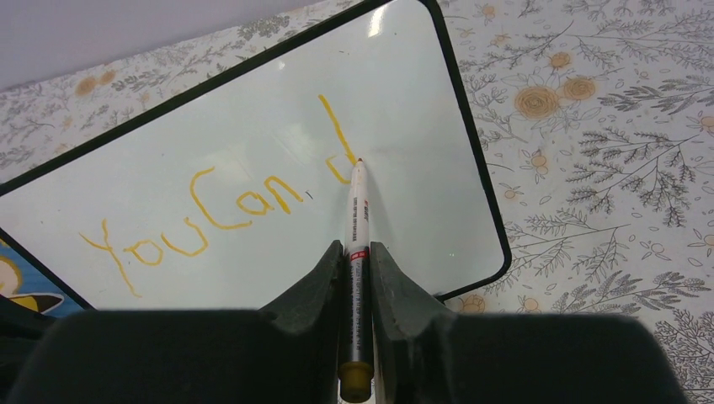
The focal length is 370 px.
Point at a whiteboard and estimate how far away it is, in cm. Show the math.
Location: (125, 216)
Edges: (29, 259), (474, 129)
Size in pixels = √((474 - 29)² + (259 - 129)²) = 464 px
Actual size ≈ 29.7 cm
Depth = focal length · actual size / size in pixels = 370 · 29.7 / 464 = 23.7 cm
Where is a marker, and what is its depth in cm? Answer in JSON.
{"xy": [355, 357], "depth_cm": 9.6}
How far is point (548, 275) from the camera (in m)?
0.295
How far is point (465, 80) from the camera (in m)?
0.387
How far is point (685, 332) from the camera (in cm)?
25.8
